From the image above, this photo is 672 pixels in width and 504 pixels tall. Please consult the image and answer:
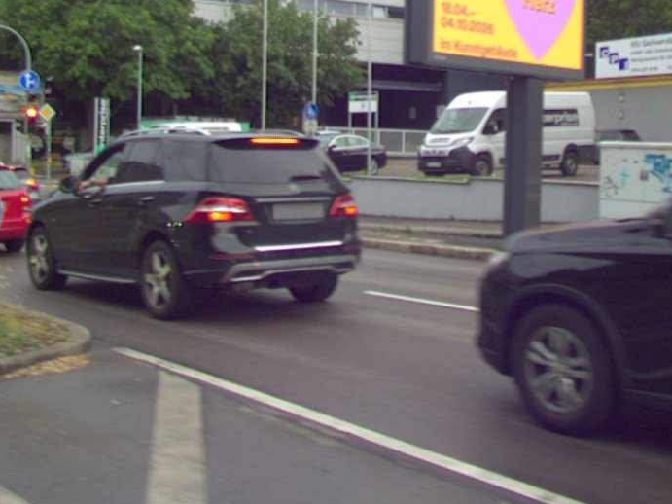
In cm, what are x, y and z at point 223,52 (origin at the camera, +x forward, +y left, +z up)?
(6150, 718, 1241)

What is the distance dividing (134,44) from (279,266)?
49.3 m

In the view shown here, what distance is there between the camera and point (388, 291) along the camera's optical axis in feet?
33.6

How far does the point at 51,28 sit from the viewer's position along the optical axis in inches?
2129

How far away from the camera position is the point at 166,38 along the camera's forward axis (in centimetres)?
5659

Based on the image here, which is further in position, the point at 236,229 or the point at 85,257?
the point at 85,257

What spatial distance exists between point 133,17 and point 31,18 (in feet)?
18.6

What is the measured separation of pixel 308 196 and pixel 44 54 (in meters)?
48.1

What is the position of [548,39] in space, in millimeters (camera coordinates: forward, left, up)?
(17704, -3996, 3856)

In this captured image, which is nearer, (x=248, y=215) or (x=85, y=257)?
(x=248, y=215)

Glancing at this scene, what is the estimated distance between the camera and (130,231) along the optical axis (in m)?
9.34

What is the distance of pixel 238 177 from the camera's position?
8711mm

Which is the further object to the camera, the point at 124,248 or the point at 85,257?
the point at 85,257

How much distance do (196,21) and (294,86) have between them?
7.26 meters

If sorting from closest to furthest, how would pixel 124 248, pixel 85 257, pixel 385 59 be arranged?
pixel 124 248, pixel 85 257, pixel 385 59

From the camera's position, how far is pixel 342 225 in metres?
9.33

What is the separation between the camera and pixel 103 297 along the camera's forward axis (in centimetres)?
1027

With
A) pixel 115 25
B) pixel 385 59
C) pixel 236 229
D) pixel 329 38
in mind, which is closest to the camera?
pixel 236 229

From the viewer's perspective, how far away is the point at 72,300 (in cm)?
1002

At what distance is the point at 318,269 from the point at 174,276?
1341 millimetres

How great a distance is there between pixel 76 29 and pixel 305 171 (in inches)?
1890

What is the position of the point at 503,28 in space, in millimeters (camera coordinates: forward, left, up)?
(16946, -2996, 3884)

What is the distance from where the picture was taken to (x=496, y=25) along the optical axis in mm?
16873
